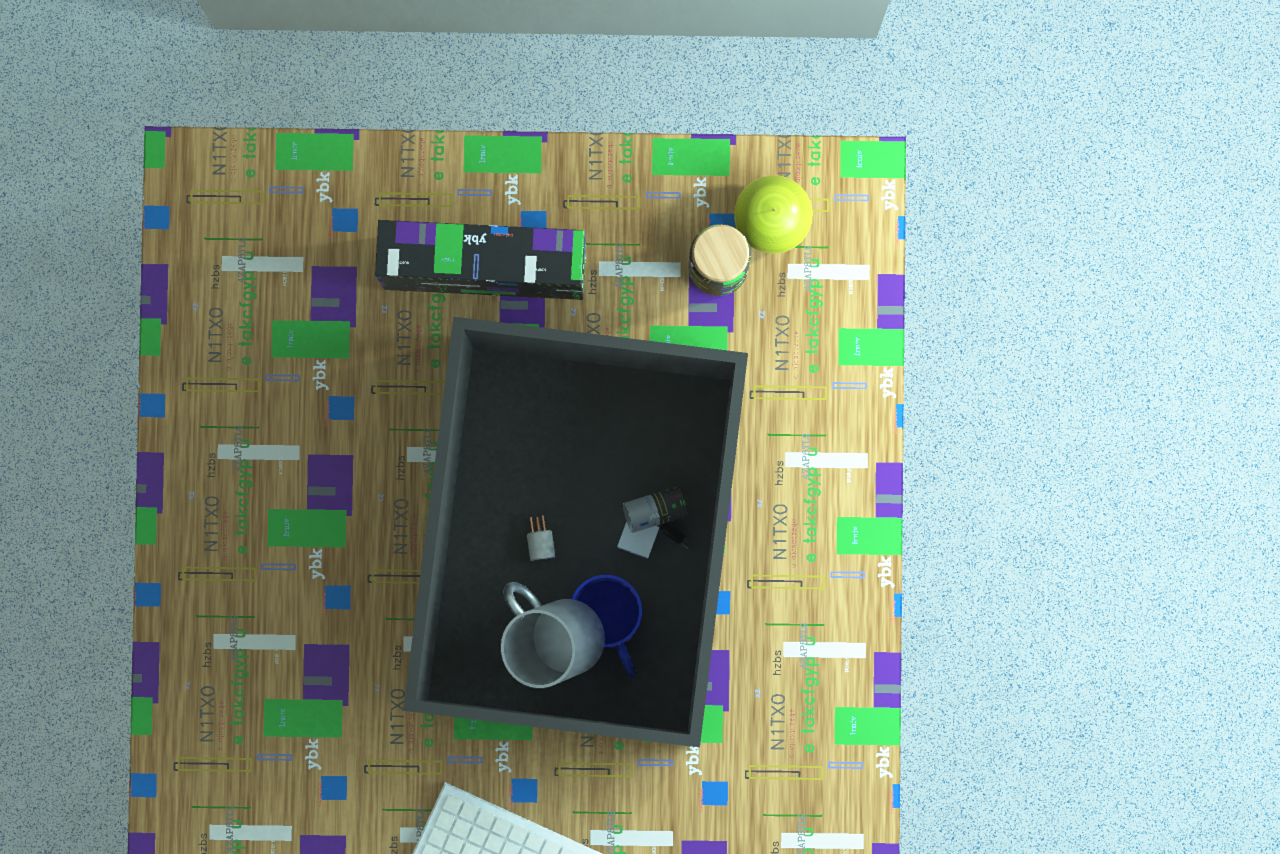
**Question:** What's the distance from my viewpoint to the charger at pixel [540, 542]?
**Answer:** 400cm

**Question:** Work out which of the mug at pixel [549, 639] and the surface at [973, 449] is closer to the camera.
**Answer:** the mug at pixel [549, 639]

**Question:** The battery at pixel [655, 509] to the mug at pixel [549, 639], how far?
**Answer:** 18cm

